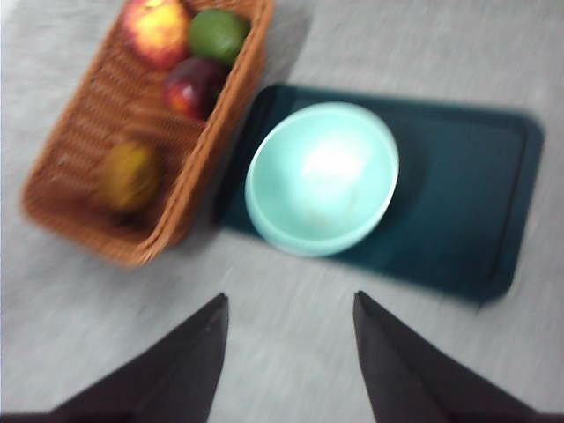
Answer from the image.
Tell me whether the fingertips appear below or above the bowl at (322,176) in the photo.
below
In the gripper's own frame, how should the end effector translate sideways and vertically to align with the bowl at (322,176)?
right by 3.0 cm / down by 3.1 cm
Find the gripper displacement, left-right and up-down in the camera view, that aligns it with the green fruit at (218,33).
left by 7.0 cm / up by 9.3 cm
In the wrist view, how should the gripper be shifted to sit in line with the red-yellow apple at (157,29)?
left by 13.6 cm / up by 9.7 cm
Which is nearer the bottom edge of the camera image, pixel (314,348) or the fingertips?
pixel (314,348)
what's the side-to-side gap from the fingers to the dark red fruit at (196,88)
left by 8.9 cm
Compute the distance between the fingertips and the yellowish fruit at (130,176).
about 30.3 cm
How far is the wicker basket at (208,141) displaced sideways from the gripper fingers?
left by 7.3 cm
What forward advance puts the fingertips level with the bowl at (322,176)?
about 24.7 cm
